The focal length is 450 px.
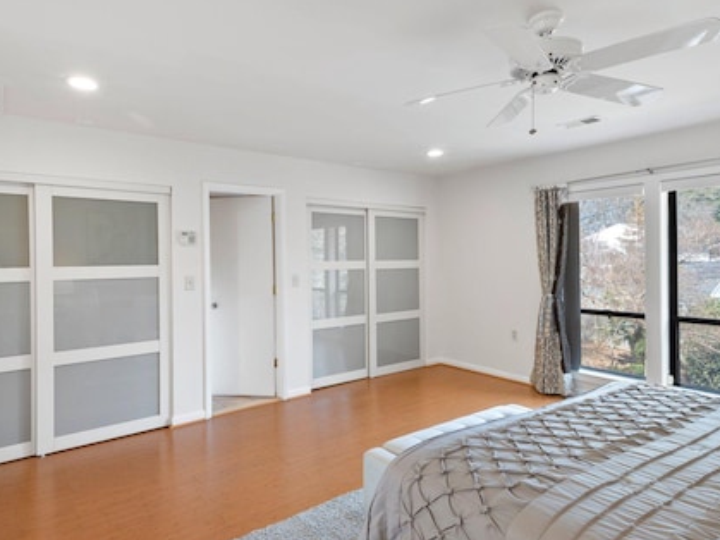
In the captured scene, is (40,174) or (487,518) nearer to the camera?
(487,518)

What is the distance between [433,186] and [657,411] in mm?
4195

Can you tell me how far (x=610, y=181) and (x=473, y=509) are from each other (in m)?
3.89

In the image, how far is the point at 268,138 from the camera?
3880 mm

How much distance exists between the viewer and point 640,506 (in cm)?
142

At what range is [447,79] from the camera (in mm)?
2676

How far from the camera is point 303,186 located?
4725mm

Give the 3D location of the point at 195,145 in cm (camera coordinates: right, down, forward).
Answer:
(-149, -113, 396)

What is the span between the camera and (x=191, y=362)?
3958mm

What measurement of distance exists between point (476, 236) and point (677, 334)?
7.42ft

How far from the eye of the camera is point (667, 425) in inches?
81.6

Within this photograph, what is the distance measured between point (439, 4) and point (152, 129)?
262 cm

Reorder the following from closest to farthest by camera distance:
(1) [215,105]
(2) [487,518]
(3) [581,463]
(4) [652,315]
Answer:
(2) [487,518], (3) [581,463], (1) [215,105], (4) [652,315]

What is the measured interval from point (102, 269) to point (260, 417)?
1.87 m

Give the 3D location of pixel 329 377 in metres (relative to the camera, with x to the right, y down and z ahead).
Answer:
(-0.36, 1.21, 5.09)

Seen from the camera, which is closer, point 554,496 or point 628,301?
point 554,496

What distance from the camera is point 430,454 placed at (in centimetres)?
179

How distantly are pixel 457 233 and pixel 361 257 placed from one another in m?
1.37

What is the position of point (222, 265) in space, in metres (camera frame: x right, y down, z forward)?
(-1.51, -0.05, 4.84)

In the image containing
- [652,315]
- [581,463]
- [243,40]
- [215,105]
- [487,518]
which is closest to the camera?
[487,518]

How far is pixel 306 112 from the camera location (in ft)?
10.6

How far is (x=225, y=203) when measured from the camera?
475 centimetres

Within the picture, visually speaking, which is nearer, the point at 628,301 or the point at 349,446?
the point at 349,446
